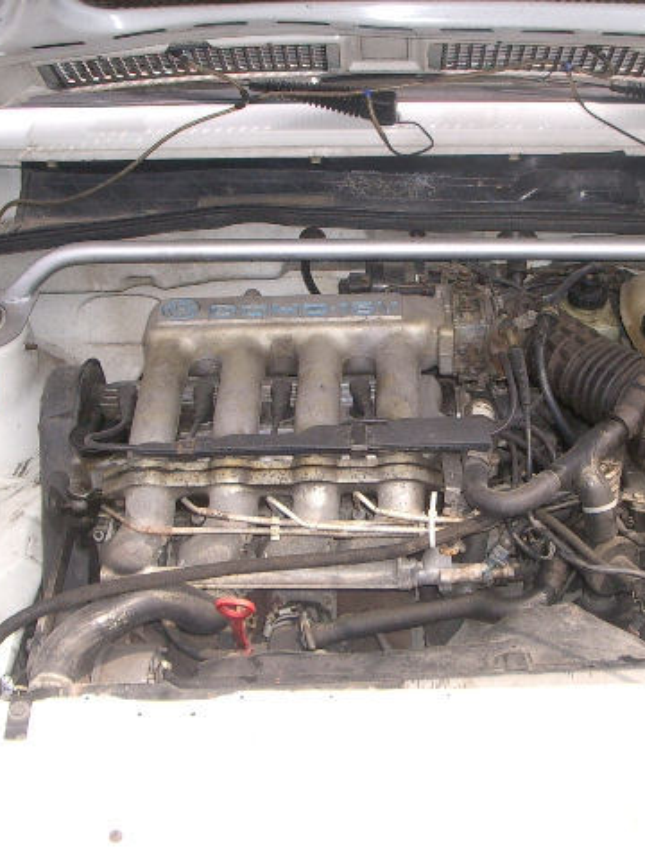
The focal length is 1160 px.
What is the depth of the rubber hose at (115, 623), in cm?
118.5
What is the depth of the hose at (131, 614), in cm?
118.5
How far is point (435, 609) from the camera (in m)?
1.238
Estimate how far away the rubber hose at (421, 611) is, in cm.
128.3
